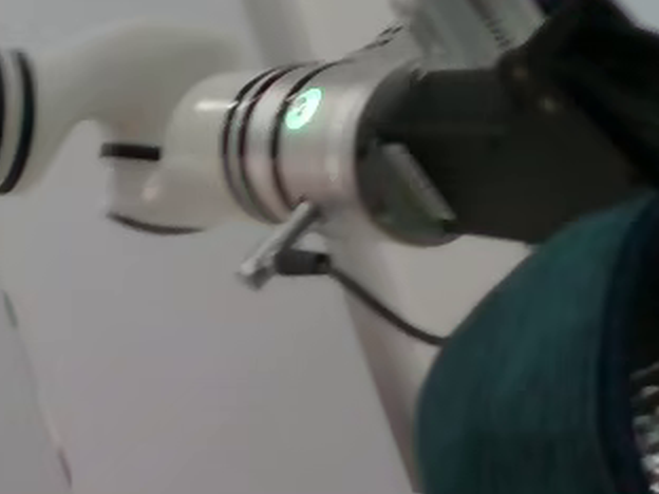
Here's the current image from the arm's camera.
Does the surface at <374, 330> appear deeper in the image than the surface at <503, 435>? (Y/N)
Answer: Y
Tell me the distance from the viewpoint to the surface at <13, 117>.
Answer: Approx. 0.50 m
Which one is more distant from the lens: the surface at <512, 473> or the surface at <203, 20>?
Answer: The surface at <203, 20>
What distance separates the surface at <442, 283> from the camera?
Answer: Approx. 1.30 m
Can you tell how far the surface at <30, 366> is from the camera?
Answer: Approx. 1.49 m
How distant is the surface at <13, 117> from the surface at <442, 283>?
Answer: Approx. 0.84 m
